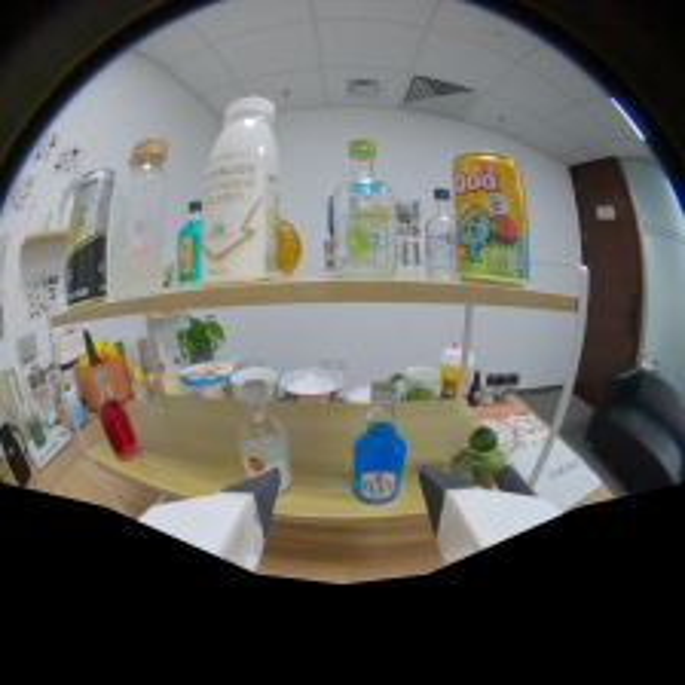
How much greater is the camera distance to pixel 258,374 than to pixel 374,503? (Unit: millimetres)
449
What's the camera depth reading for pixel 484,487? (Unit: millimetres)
169
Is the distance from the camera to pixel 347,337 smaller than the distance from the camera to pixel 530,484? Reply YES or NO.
NO.
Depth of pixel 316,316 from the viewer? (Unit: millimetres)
2016
